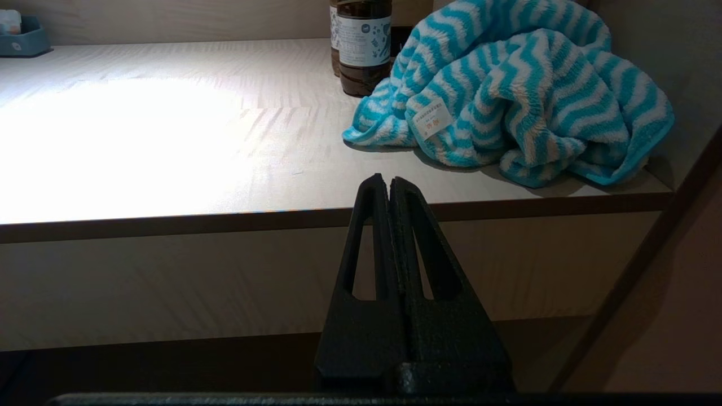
- Teleop here, how wide is the small white tag at 433,121 so I can set the jaws? A rough figure will do. Write numbers in words.
- three centimetres
- Range to the small white tag at 433,121? A rough figure will do. Write numbers in words.
- thirty-one centimetres
